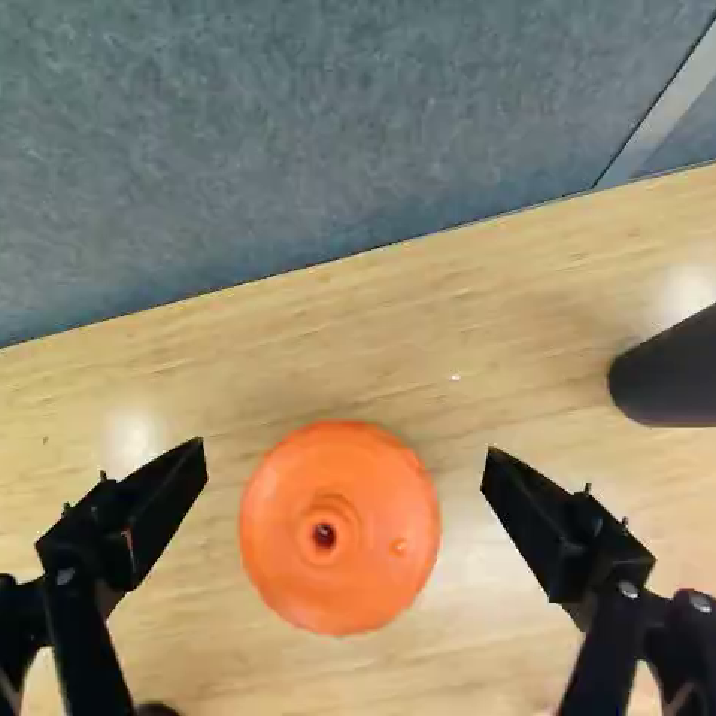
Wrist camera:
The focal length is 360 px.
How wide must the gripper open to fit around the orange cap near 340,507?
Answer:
7 cm
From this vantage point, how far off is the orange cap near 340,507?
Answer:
11 cm
